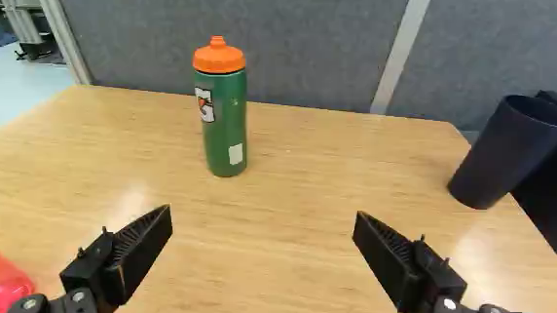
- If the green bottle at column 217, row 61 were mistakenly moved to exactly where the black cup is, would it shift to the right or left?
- right
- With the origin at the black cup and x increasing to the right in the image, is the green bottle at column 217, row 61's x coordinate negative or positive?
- negative
